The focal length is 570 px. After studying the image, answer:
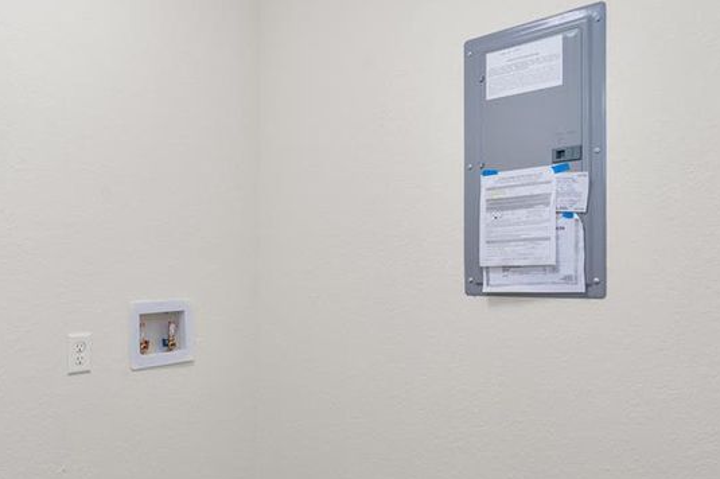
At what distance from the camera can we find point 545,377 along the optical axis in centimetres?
165

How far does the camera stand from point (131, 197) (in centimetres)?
183

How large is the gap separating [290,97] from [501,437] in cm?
143

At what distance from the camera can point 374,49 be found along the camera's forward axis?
203cm

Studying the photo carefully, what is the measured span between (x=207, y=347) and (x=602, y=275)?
1.33 metres

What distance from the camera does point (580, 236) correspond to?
1.62 metres

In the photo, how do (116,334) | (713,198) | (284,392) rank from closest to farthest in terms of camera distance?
1. (713,198)
2. (116,334)
3. (284,392)

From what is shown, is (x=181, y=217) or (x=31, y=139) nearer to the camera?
(x=31, y=139)

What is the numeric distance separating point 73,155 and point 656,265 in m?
1.65

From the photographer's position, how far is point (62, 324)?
162 centimetres

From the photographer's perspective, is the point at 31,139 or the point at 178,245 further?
the point at 178,245

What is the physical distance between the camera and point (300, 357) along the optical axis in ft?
7.07

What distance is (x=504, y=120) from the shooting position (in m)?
1.76

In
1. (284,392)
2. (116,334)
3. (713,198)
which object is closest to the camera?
(713,198)

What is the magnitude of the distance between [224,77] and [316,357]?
1125 mm

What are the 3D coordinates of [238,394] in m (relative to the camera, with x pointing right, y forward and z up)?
(-0.48, 2.19, -0.61)

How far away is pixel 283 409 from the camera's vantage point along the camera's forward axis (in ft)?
7.20

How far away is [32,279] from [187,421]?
75 centimetres

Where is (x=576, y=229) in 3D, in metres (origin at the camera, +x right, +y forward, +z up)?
(0.58, 1.63, 0.02)

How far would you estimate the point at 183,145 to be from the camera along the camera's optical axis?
2.01m

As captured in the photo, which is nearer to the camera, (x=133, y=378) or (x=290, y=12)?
(x=133, y=378)

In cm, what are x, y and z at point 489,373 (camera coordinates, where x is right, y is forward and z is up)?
(38, 174, -40)

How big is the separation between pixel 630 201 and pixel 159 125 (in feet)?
4.80
